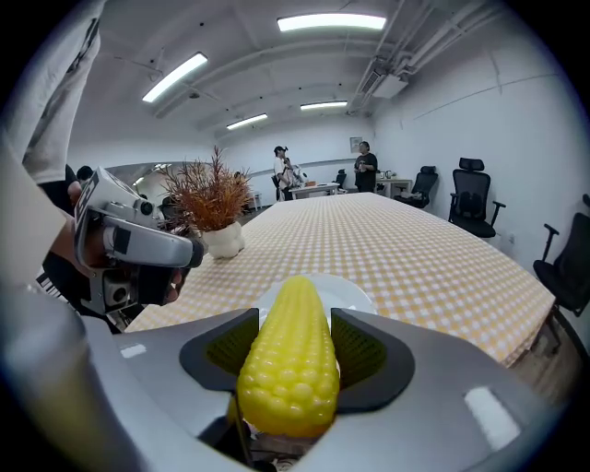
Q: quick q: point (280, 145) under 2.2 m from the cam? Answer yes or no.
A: no
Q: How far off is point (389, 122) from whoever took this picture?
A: 2.67 m
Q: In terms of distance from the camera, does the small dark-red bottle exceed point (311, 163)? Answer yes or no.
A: not found
